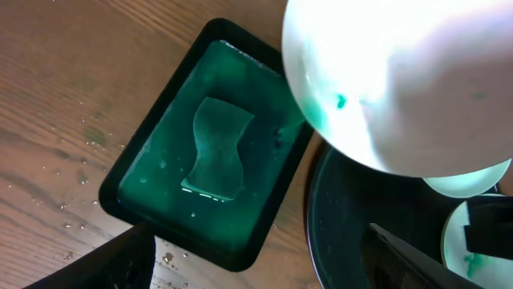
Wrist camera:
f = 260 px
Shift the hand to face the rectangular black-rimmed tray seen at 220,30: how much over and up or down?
Left by 5.0cm / up by 5.6cm
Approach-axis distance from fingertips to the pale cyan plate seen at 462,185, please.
26.2cm
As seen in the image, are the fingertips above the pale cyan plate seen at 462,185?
No
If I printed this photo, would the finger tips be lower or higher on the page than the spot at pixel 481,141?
Lower
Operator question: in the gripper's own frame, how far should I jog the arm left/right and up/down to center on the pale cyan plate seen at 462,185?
Right by 31.8cm / down by 16.1cm
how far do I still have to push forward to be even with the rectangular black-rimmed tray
30.5cm
